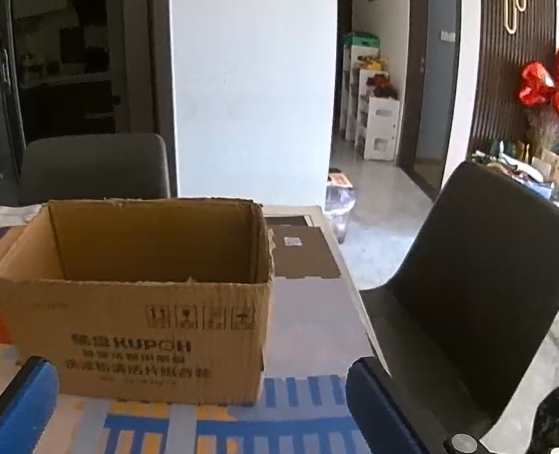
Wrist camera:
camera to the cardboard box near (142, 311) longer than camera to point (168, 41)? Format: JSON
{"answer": false}
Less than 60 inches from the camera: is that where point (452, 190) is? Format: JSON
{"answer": true}
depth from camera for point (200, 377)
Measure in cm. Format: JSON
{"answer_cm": 32.3}
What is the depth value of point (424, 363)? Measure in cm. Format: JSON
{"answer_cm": 72.2}
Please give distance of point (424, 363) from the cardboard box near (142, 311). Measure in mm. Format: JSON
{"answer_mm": 632}
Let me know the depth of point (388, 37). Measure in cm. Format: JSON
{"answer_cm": 352.4}
